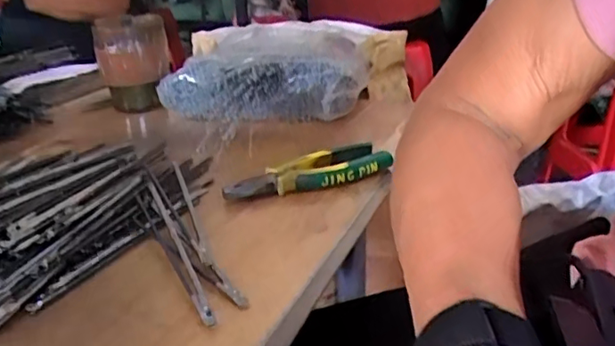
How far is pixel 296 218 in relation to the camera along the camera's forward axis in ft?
1.52

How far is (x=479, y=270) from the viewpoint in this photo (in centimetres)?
23.3

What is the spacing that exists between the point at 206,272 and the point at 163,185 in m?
0.15

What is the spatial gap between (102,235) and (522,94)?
303 millimetres

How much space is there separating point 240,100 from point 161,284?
267 millimetres

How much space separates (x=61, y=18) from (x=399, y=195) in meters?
1.34

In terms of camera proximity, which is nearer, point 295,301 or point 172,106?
point 295,301

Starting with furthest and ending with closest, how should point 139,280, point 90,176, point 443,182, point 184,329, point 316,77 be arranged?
point 316,77
point 90,176
point 139,280
point 184,329
point 443,182

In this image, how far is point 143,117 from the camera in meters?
0.72

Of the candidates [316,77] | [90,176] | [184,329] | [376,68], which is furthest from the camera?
[376,68]

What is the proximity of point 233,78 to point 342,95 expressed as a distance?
124 mm

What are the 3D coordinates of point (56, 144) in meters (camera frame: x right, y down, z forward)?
(-0.285, -0.032, 0.657)

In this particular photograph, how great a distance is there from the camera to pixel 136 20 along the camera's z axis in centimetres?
71.3

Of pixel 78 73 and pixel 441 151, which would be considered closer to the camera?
pixel 441 151

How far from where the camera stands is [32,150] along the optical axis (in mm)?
648

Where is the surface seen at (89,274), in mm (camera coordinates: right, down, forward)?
(-147, 68, 391)

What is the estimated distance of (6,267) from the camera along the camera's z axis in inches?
14.87

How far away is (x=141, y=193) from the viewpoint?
1.564 feet

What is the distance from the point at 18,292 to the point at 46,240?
0.05 metres

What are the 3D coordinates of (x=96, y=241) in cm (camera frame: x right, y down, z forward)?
(-15.3, 4.9, 41.8)

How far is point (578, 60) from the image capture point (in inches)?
11.00

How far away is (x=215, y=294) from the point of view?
0.36m

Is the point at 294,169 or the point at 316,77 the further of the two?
the point at 316,77
